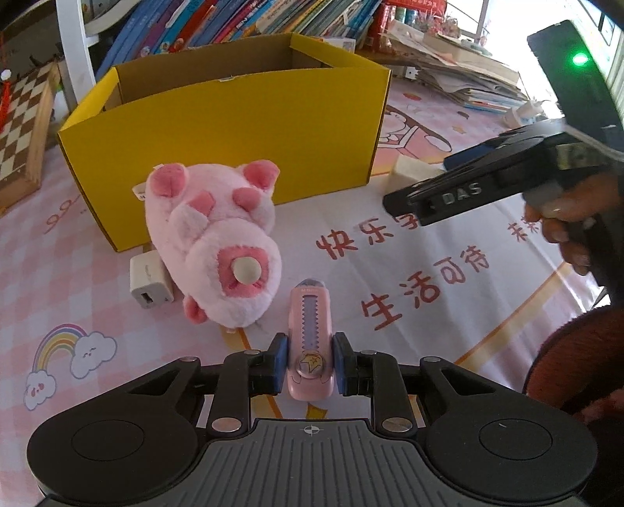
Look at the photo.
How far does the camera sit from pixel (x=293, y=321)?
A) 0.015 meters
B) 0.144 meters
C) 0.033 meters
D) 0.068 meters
B) 0.144 meters
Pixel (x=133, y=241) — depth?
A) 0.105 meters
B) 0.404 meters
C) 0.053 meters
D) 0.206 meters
D) 0.206 meters
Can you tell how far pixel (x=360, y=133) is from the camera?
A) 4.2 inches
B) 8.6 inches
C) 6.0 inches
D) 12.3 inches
B) 8.6 inches
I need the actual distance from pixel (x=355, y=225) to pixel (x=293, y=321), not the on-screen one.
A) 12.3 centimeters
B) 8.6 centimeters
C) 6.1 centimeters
A) 12.3 centimeters
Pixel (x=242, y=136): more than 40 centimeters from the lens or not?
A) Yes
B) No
B) No
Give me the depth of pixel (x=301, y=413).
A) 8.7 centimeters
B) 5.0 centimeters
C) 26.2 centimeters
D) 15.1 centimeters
D) 15.1 centimeters
